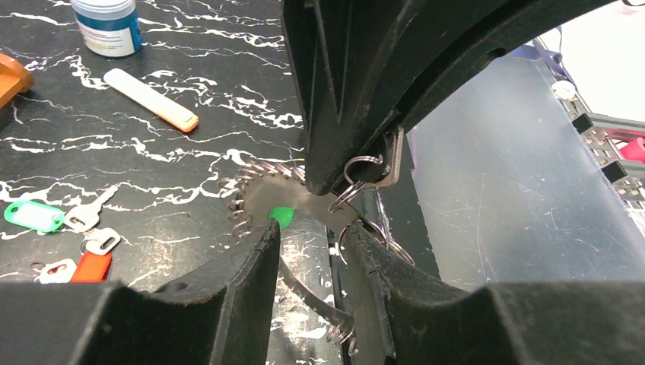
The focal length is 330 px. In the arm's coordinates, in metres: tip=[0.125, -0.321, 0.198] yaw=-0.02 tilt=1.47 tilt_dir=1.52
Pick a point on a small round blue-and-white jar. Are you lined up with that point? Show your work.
Small round blue-and-white jar: at (109, 26)
Spot straight below the gripper: (259, 313)
Offset right in the image ≈ -0.206 m
Offset up in the image ≈ 0.288 m
Image right, in the arm's axes = (cos(yaw), sin(yaw)) = (cos(-0.02), sin(-0.02)) = (1.000, -0.020)
Image up, in the arm's axes = (-sin(yaw), cos(yaw)) = (0.020, 1.000)
Move = offset right · image right + offset up · image up = -0.206 · (1.000, -0.020) + 0.288 · (0.020, 1.000) = (-0.200, 0.292) m
Target = tip + move = (0.125, -0.321) + (-0.200, 0.292) = (-0.075, -0.029) m
Distance to move = √((-0.200)² + 0.292²) = 0.354 m
Lined up (within 0.02 m)? 0.354 ≥ 0.02, so no
